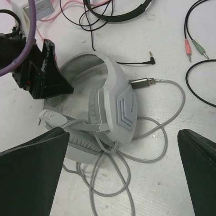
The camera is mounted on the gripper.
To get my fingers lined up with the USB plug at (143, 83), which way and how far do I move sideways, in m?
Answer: 0.037 m to the right
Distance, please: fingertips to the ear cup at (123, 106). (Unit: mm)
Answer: About 159 mm
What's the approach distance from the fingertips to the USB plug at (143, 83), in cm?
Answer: About 19.4 cm
